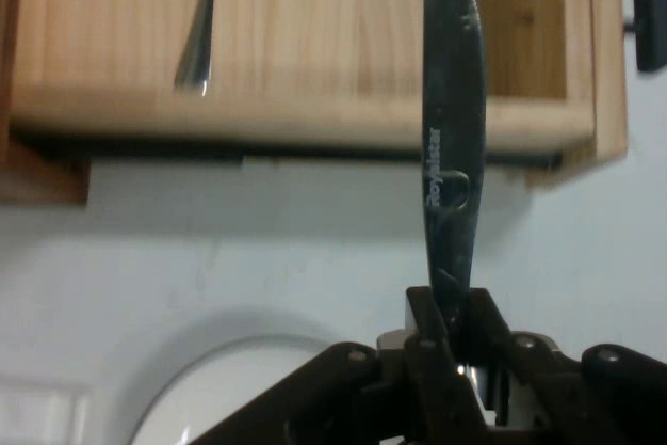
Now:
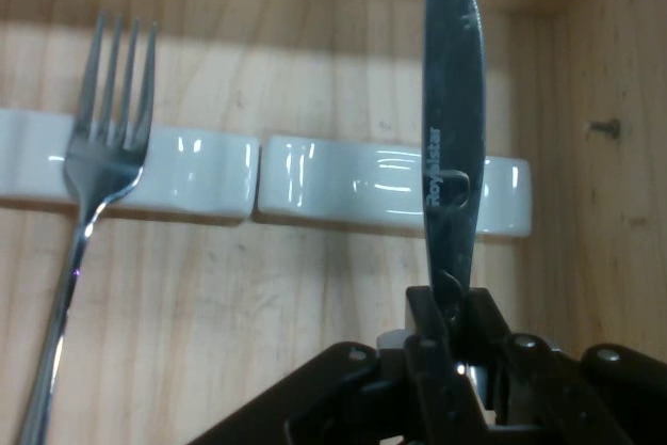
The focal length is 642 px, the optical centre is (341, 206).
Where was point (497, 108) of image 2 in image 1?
out of view
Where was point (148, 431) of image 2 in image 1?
[254, 20]
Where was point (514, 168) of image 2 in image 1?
out of view
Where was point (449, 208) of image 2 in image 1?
moved
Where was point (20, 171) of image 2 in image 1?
out of view
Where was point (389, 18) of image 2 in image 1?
out of view
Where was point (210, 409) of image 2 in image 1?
[287, 11]
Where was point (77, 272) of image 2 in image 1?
out of view
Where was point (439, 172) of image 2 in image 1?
moved
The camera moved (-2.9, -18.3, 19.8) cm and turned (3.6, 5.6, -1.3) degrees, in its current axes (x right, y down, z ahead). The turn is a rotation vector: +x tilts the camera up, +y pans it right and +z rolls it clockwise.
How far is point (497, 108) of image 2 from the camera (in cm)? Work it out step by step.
In image 1: out of view, so can't triangulate
Depth by eye ≈ 29.3 cm
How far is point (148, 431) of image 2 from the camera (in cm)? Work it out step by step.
In image 1: (254, 20)
Lens distortion: small
With the camera's turn undone = (254, 20) rotated by (-3.6, -5.6, 1.3) degrees = (195, 58)
Disparity in y = 58 - 431 = -373 px
Pixels from centre = 58 - 206 = -148 px
Depth = (focal length * move down - pixels from centre * move ahead) / disparity = (642 * (-18.3) - (-148) * 19.8) / (-373) = (-11748.6 - (-2930.4)) / (-373) = -8818.2 / (-373) = 23.6 cm
